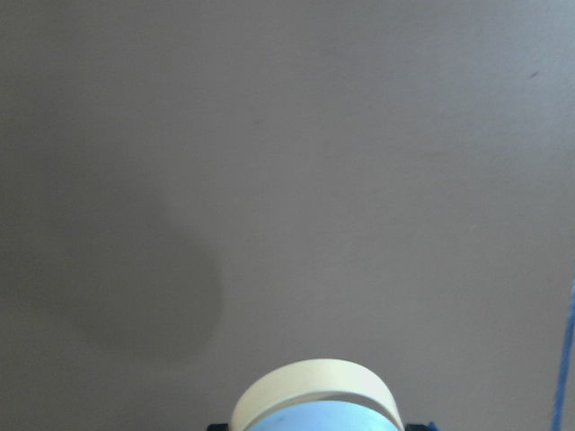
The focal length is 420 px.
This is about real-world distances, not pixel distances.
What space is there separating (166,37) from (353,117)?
10.1 cm

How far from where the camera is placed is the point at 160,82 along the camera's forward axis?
7.34 inches

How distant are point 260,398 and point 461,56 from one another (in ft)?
0.720

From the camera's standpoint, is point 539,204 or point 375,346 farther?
point 539,204

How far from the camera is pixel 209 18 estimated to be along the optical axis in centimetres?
19.0

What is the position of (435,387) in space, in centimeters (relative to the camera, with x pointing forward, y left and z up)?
(27.8, -9.8, -11.3)

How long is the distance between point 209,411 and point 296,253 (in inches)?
3.74

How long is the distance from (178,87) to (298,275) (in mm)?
112

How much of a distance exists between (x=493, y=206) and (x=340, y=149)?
0.119 metres

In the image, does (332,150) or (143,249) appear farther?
(332,150)

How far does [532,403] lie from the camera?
316mm

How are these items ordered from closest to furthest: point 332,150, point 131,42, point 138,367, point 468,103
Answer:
point 131,42
point 138,367
point 332,150
point 468,103

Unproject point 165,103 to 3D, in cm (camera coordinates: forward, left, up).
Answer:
(18.9, 5.5, 5.2)

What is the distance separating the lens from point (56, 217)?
7.05 inches

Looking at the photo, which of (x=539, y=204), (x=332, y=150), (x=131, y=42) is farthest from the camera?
(x=539, y=204)

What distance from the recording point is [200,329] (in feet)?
0.691

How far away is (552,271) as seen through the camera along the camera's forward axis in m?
0.302

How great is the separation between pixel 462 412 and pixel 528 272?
0.356ft

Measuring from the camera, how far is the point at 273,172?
21.3 cm

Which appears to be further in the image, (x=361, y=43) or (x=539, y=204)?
(x=539, y=204)

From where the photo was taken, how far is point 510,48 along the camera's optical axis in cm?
25.8

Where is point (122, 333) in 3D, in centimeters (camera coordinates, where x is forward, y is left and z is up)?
(20.1, 7.9, -5.6)

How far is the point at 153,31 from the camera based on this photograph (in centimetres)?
18.2
